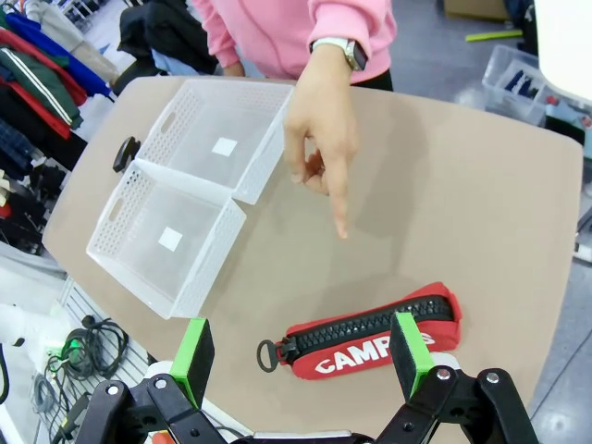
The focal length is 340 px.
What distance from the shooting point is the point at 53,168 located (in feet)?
8.75

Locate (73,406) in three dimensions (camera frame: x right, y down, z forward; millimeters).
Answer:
(-595, 476, 665)

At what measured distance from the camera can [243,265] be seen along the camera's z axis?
52.9 centimetres

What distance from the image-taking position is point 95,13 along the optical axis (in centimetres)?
434.5

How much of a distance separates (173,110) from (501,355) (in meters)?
0.74

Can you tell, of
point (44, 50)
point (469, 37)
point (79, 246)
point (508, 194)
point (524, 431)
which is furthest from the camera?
point (469, 37)

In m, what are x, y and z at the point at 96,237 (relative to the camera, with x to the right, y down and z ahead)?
(-0.403, 0.018, 0.597)

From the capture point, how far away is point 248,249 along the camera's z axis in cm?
53.6

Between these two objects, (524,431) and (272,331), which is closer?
(524,431)

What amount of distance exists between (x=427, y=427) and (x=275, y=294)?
0.43 m

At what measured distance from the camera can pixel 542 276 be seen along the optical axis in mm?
360

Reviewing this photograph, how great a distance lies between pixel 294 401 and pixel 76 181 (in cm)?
85.8

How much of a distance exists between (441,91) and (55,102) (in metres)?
2.04

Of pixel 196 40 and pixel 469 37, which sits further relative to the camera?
pixel 196 40

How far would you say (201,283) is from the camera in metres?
0.51

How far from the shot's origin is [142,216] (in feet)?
2.15

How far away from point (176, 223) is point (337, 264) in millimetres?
324

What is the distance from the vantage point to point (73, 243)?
73.5 centimetres

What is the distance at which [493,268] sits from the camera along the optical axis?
0.39 meters

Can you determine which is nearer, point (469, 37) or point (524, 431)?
point (524, 431)

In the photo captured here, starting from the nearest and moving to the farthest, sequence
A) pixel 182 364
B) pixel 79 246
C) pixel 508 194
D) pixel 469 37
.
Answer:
pixel 182 364, pixel 508 194, pixel 79 246, pixel 469 37

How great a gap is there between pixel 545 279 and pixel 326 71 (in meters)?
0.38

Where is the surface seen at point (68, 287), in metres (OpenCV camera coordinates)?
(-0.726, 0.188, 0.892)
